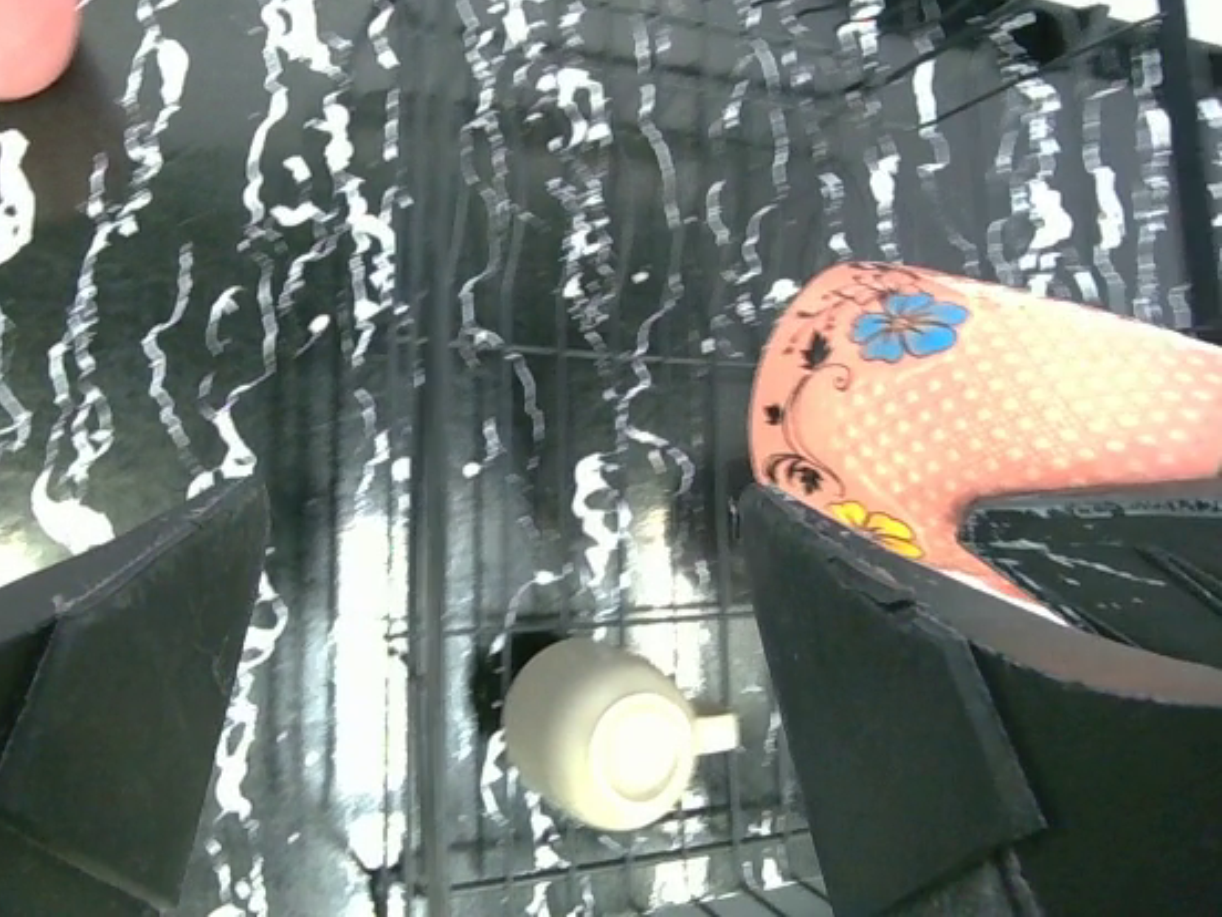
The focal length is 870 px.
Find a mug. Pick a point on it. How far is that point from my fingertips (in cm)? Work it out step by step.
Where the fingertips would meet: pixel (505, 505), depth ~ 14.9 cm
Mug: pixel (605, 738), depth ~ 30.0 cm
Ahead = object depth - fingertip depth = 30.0 - 14.9 = 15.1 cm
Right of the fingertips ~ 3.3 cm
Down from the fingertips ~ 10.1 cm
Straight-line distance = sqrt(ahead**2 + right**2 + down**2) = sqrt(15.1**2 + 3.3**2 + 10.1**2) = 18.5 cm
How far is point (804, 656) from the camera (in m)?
0.12
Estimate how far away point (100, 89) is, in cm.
34.7
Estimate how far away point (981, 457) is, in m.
0.20
